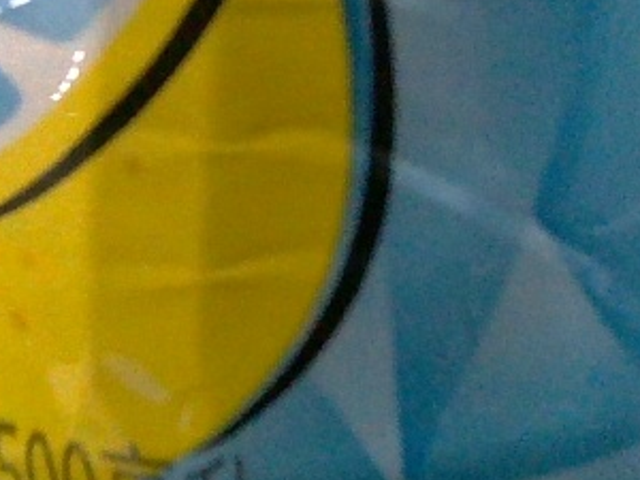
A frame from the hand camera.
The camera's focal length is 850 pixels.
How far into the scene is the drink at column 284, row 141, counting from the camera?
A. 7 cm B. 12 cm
A
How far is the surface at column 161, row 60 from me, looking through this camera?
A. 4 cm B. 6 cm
B
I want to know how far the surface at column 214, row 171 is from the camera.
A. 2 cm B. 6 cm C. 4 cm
B
